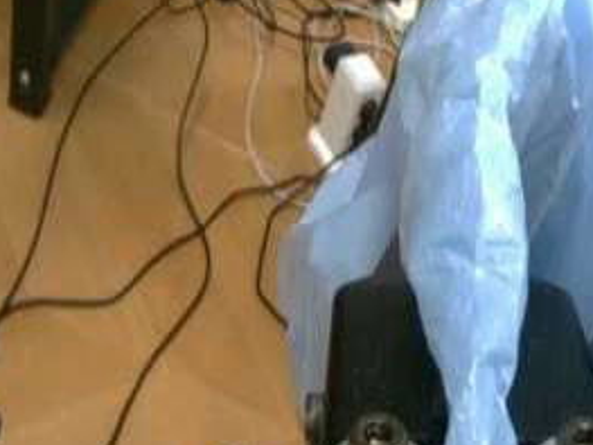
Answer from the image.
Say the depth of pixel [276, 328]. That's 119.2cm.
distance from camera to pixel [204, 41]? I'd say 151.3cm.
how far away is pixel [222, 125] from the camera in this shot 140.2cm from the camera.
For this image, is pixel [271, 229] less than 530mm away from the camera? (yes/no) no
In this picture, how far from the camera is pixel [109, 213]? Depth: 121.7cm.
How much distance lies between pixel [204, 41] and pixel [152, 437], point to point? approx 68.7cm
